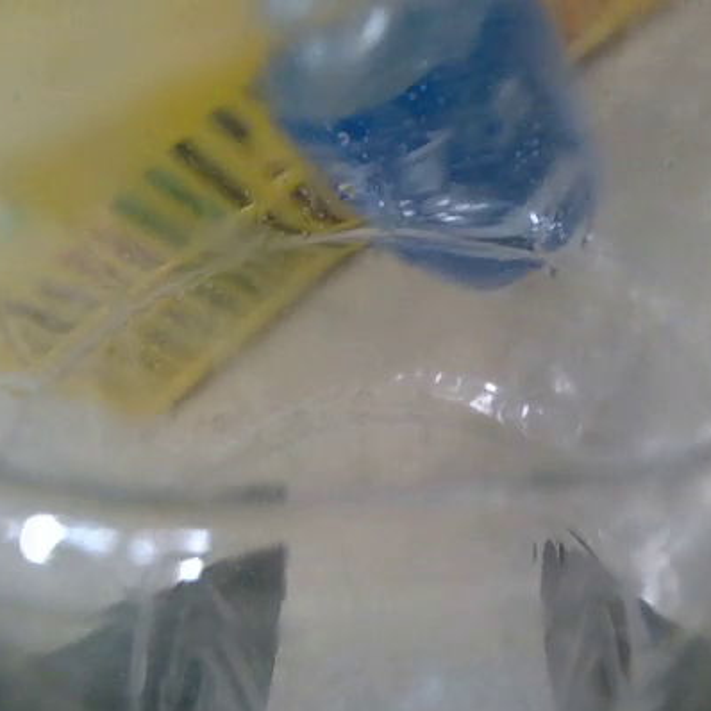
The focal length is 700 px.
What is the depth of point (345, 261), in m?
0.329
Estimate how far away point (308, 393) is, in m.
0.316
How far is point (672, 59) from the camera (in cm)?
30.1
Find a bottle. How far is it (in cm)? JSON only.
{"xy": [434, 111], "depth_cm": 13.2}
